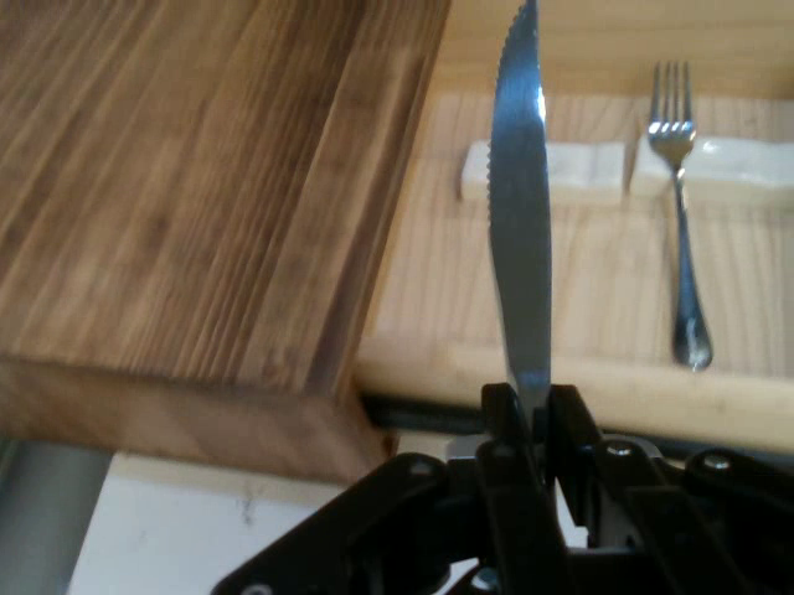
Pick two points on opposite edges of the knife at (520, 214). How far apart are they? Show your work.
True size: about 1.3 cm
Edges: (491, 216), (549, 214)
Apparent size = sqrt((549 - 491)^2 + (216 - 214)^2) = 58 px
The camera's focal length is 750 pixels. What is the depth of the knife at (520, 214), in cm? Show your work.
Distance from the camera = focal length * true size / apparent size = 750 * 1.3 / 58 = 16.8 cm
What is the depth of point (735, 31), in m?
0.492
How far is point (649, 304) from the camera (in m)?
0.463
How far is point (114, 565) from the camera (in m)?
0.451
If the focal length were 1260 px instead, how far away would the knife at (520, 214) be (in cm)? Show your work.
Distance from the camera = focal length * true size / apparent size = 1260 * 1.3 / 58 = 28.2 cm
